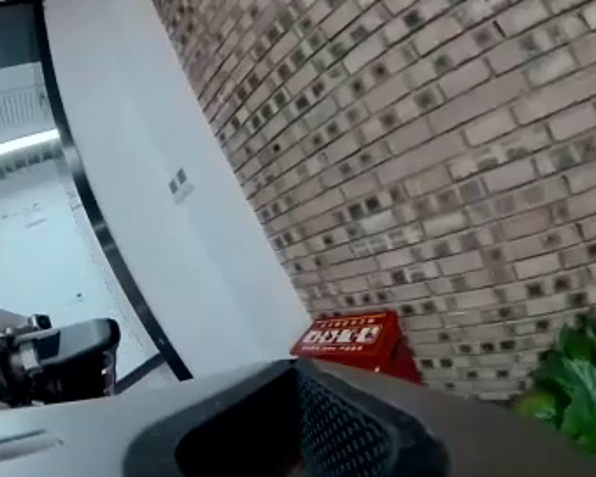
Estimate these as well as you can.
**Question:** Find the real distance, not the image one, between pixel column 346, row 299 and pixel column 85, row 256. [centimetres] Leave out the unit.
**Answer:** 365.1

**Question:** With pixel column 470, row 167 as zero, what's the depth of pixel column 85, row 256, in centimetres? Leave out the unit.
**Answer:** 245.9

**Question:** What depth does the camera see pixel column 510, row 332 at, in centimetres? Leave out the unit.
**Answer:** 62.0

